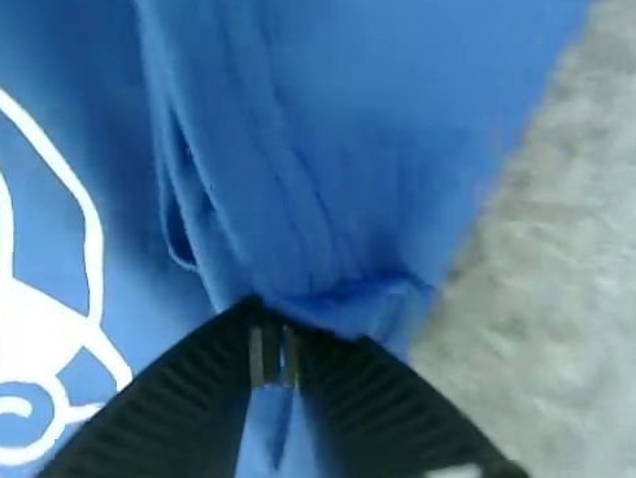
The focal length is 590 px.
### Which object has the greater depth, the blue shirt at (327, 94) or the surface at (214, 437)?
It's the blue shirt at (327, 94).

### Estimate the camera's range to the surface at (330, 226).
14.2 centimeters.

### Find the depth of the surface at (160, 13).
Around 11.5 centimeters.

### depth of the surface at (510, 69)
About 12.8 centimeters from the camera.

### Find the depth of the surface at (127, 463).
Somewhere near 8.6 centimeters.

